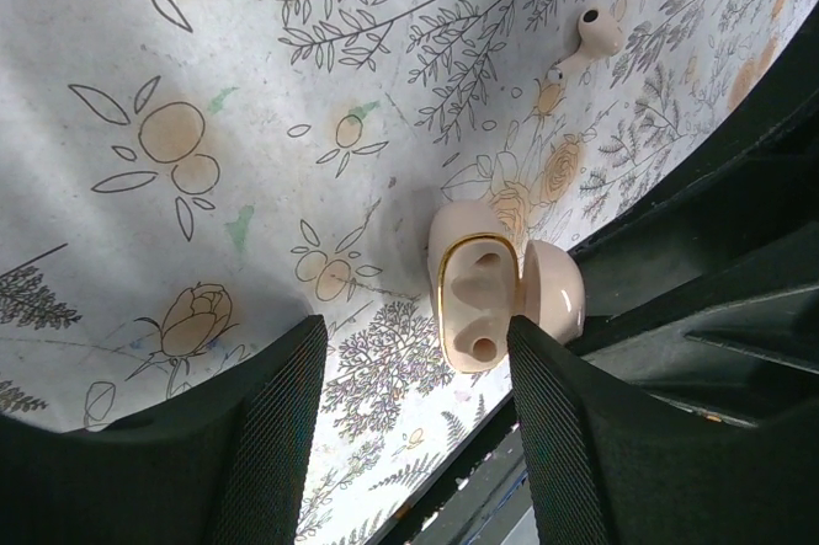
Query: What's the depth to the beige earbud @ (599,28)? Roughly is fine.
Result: Looks like 178 mm.
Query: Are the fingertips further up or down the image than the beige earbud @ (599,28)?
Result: In the image, the fingertips appear further down.
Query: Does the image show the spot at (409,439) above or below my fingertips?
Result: The spot at (409,439) appears below the fingertips in the image.
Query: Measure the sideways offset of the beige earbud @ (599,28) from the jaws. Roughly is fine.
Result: Looks like 61 mm to the right.
